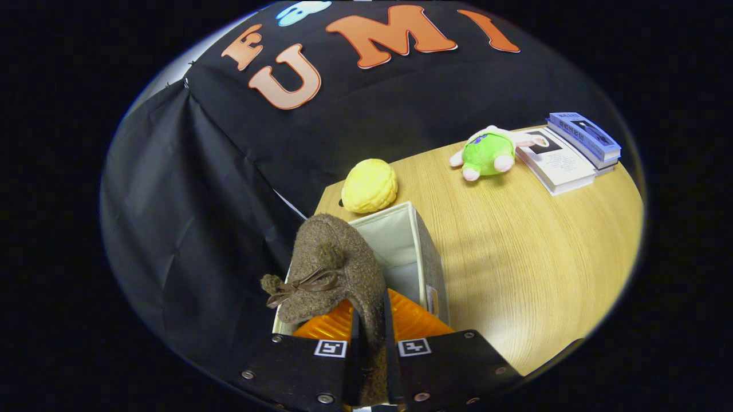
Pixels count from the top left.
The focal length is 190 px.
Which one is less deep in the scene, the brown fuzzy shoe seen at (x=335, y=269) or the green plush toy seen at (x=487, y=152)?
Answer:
brown fuzzy shoe
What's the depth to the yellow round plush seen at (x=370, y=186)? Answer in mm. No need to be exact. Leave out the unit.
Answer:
448
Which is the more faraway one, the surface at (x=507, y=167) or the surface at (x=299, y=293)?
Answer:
surface at (x=507, y=167)
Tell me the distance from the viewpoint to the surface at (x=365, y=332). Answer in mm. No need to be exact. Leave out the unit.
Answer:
93
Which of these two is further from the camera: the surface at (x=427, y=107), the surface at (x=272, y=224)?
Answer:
surface at (x=272, y=224)
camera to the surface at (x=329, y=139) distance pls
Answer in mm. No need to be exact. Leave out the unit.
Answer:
687
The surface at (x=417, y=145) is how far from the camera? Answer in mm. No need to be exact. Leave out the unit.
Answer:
655
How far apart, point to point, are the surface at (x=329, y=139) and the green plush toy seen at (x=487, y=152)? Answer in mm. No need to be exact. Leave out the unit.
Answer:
583
